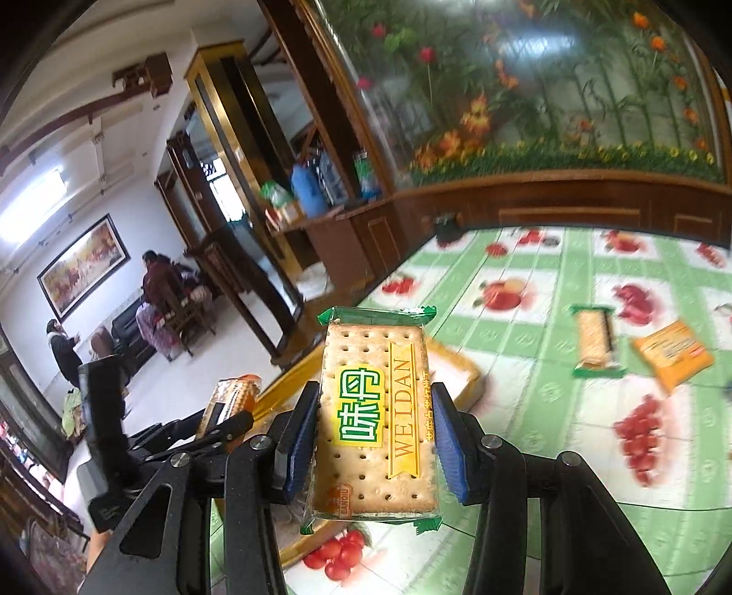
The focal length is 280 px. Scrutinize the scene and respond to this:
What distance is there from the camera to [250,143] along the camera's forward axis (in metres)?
1.68

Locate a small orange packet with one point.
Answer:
[673, 354]

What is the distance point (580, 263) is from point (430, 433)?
0.42 metres

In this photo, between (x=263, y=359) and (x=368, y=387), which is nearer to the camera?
(x=368, y=387)

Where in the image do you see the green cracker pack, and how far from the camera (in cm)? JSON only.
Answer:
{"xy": [375, 412], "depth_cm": 10.4}

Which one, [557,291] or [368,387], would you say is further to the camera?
[557,291]

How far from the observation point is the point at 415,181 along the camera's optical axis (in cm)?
130.2

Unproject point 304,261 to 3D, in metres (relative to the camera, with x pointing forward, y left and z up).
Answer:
(2.175, 0.552, 0.429)

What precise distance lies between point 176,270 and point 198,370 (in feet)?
3.79

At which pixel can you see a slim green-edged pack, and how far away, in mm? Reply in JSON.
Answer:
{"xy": [594, 341], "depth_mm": 225}

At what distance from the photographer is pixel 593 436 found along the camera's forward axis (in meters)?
0.17

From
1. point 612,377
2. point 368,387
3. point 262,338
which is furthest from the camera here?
point 262,338

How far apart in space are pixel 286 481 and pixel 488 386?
0.25 meters

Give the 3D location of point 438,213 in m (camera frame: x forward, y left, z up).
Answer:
(1.294, -0.321, 0.501)

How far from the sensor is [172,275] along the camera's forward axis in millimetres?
2415

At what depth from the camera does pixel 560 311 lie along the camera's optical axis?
0.30 metres

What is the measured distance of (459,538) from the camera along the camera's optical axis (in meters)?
0.16

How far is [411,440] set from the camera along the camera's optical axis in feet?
0.32

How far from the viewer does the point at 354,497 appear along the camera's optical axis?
0.09 meters

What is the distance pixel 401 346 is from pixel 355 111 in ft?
4.83
